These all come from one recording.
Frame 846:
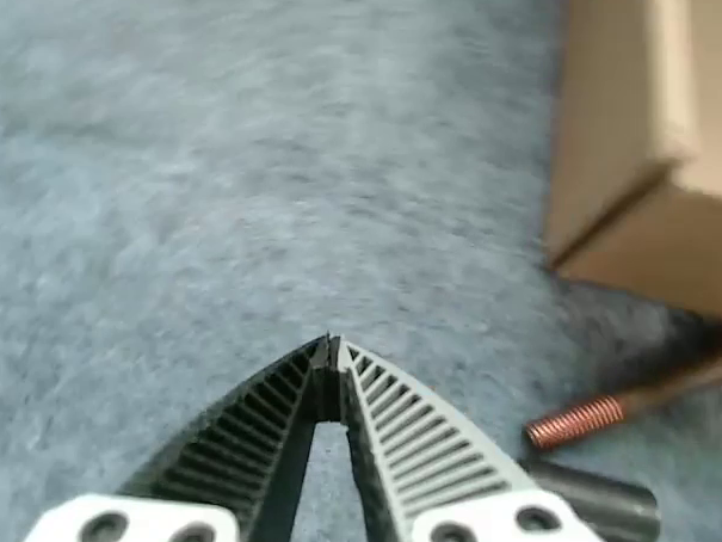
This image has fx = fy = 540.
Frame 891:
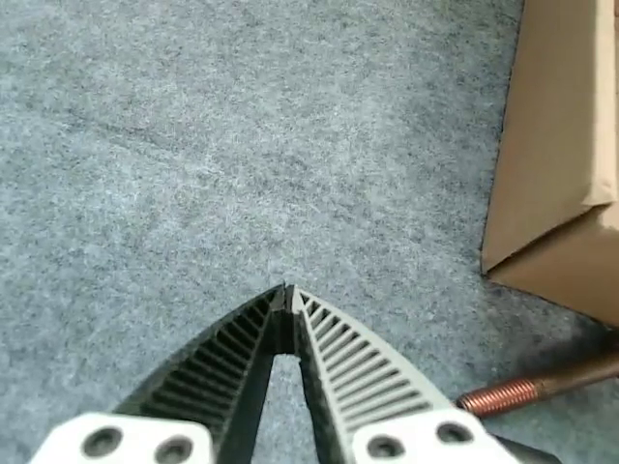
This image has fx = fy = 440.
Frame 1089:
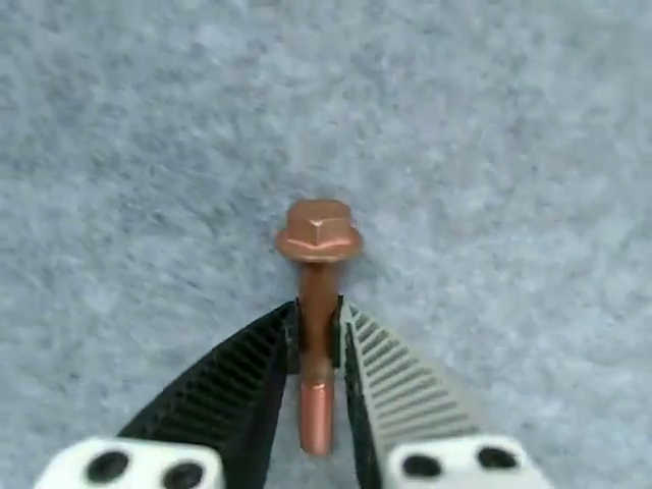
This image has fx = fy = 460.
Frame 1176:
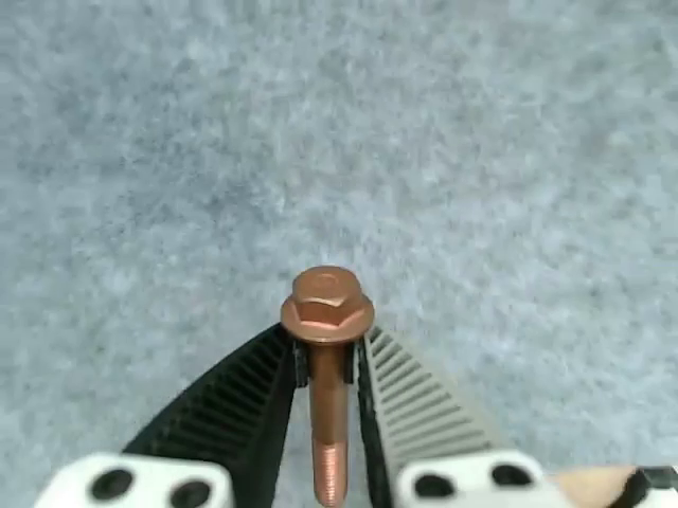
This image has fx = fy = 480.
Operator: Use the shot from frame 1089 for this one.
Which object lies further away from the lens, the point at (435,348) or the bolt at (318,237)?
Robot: the point at (435,348)
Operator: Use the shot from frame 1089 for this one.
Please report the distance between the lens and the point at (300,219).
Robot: 98mm
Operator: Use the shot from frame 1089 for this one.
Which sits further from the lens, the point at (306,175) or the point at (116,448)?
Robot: the point at (306,175)
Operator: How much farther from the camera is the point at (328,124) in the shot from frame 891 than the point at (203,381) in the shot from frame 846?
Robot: 42mm
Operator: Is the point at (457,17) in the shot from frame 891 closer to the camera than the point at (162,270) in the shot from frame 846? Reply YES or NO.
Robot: NO
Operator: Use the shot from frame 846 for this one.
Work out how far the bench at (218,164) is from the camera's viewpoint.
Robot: 170mm
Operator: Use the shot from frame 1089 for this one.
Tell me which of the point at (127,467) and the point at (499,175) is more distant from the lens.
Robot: the point at (499,175)
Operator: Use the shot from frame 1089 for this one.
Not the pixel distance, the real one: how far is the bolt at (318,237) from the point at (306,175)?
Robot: 17mm
